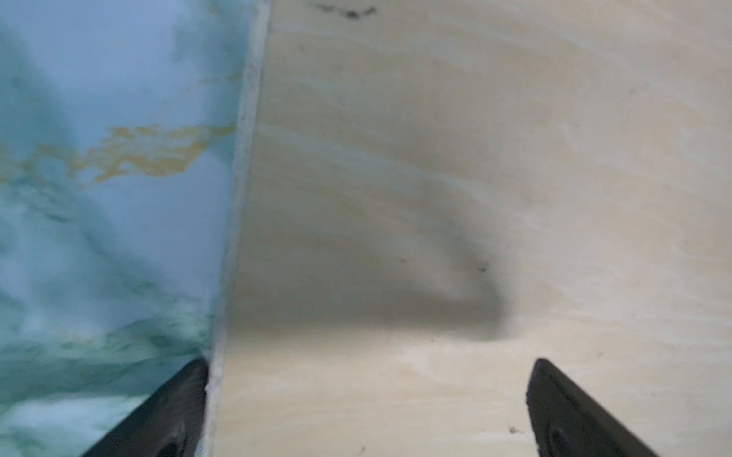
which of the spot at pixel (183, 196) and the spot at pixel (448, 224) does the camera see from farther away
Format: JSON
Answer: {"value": "spot at pixel (448, 224)"}
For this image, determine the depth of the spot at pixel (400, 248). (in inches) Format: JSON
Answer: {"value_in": 3.7}
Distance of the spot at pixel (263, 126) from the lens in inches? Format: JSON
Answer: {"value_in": 2.8}
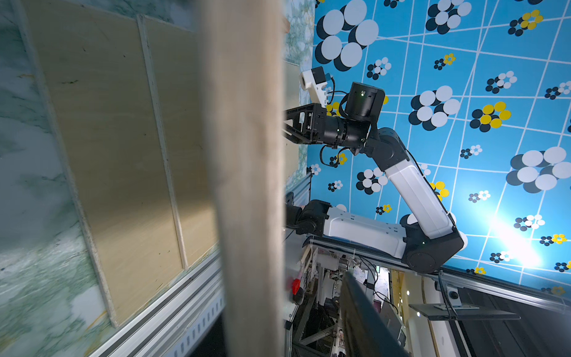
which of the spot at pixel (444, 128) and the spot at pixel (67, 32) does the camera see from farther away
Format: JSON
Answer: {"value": "spot at pixel (444, 128)"}
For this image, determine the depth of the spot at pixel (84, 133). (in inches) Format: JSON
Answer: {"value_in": 7.7}
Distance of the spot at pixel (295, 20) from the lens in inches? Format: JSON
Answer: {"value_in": 22.4}
